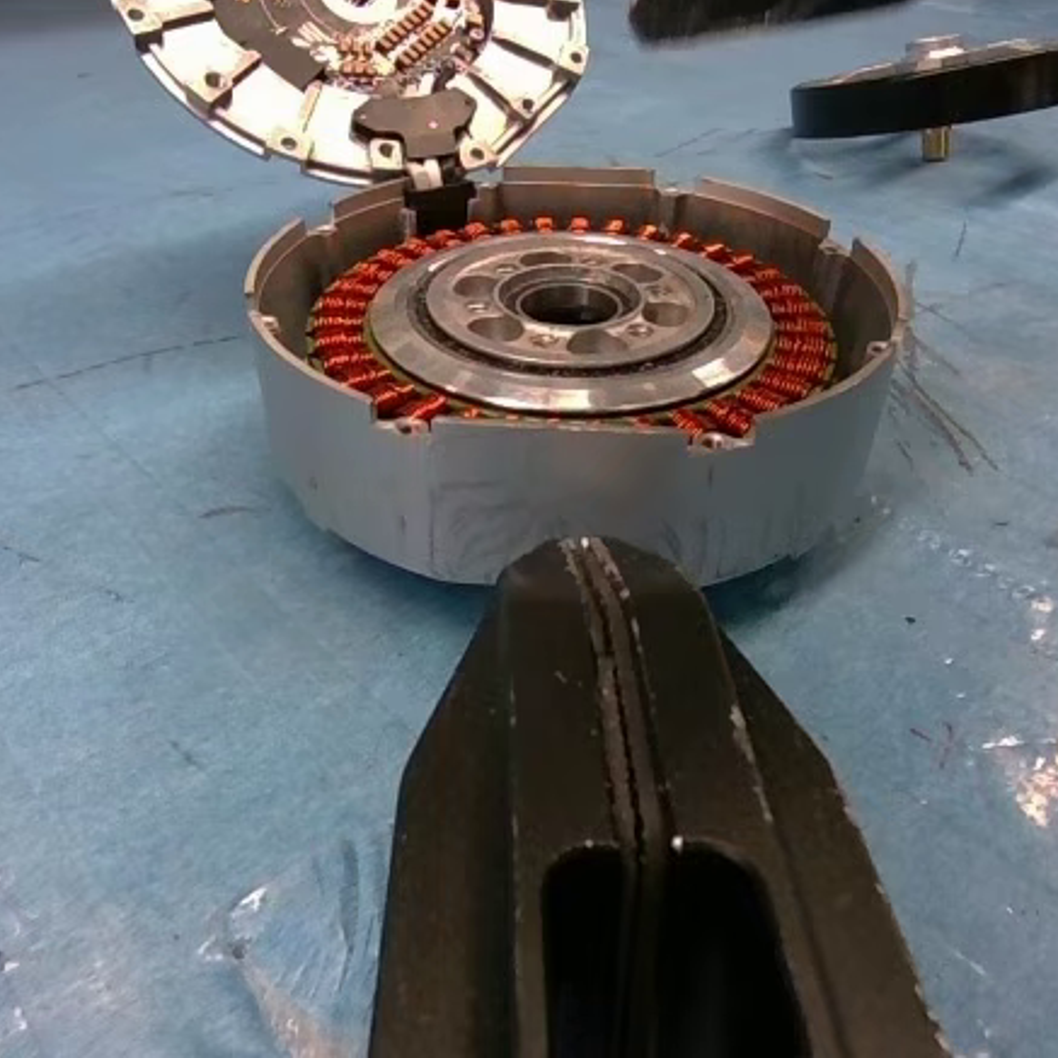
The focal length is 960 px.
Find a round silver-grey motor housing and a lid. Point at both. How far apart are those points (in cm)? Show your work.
Round silver-grey motor housing: pixel (446, 499), depth ~ 11.5 cm
Lid: pixel (366, 39), depth ~ 18.9 cm
Gap across the image ~ 9.3 cm
Depth gap = 18.9 - 11.5 = 7.4 cm
Straight-line distance = sqrt(gap across the image**2 + depth gap**2) = sqrt(9.3**2 + 7.4**2) = 11.9 cm
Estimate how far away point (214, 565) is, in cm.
13.9
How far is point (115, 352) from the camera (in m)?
0.190
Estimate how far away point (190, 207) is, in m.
0.257
